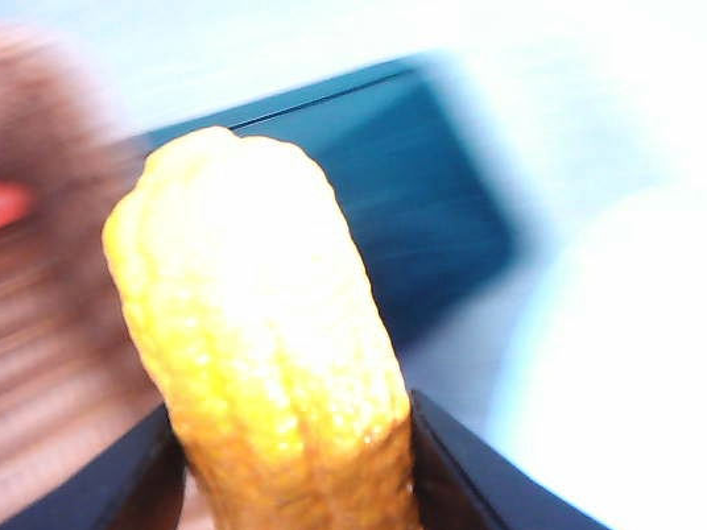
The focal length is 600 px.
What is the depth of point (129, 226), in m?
0.10
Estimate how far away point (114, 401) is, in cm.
26.2
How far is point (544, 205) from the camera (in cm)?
45.5
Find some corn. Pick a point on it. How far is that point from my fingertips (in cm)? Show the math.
Where the fingertips would meet: pixel (304, 408), depth ≈ 12.3 cm
Corn: pixel (259, 335), depth ≈ 9.8 cm
Ahead = object depth - fingertip depth = 9.8 - 12.3 = -2.5 cm
Right of the fingertips ≈ -0.8 cm
Down from the fingertips ≈ -1.8 cm
Distance = sqrt(ahead^2 + right^2 + down^2) = sqrt((-2.5)^2 + (-0.8)^2 + (-1.8)^2) = 3.2 cm
